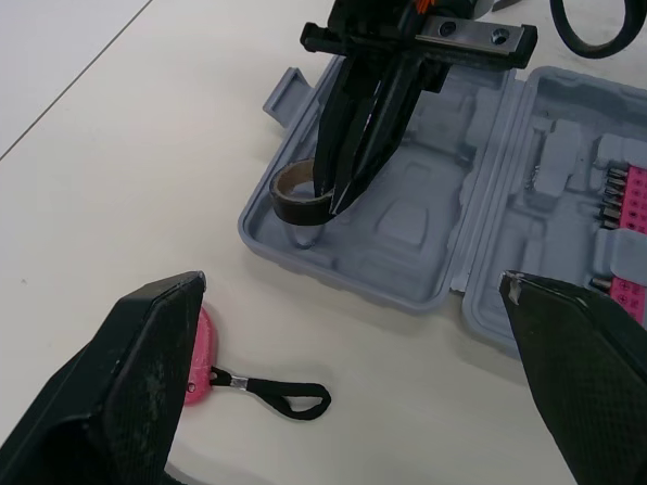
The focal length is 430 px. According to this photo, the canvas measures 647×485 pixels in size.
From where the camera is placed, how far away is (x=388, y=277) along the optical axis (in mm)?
235

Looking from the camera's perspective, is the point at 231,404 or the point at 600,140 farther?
the point at 600,140

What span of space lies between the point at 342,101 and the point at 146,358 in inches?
5.94

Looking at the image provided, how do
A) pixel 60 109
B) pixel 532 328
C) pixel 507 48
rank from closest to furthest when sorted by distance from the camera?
1. pixel 532 328
2. pixel 507 48
3. pixel 60 109

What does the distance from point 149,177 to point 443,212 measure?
0.614ft

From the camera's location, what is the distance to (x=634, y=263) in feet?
0.737

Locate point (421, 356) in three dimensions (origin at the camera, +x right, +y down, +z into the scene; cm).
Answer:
(5.1, 5.9, 22.1)

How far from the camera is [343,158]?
18.5 centimetres

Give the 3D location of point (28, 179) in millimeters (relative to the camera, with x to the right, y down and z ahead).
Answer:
(-197, -42, 280)

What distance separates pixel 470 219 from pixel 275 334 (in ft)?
0.415

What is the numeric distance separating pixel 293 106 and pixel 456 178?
0.110m

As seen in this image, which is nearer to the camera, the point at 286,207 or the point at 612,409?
the point at 612,409

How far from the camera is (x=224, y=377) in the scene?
0.706ft

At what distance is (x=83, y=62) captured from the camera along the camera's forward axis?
0.330 metres

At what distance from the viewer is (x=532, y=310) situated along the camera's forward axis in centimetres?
8.9

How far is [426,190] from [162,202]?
16.3 centimetres

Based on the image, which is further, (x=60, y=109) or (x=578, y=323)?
(x=60, y=109)

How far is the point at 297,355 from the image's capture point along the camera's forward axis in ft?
0.733

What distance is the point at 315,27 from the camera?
0.208 m

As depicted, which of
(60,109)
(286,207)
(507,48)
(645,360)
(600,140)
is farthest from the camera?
(60,109)

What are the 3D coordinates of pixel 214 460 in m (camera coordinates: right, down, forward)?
(-0.053, 0.105, 0.203)

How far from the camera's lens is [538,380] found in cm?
8.7

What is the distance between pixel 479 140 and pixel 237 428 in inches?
8.55
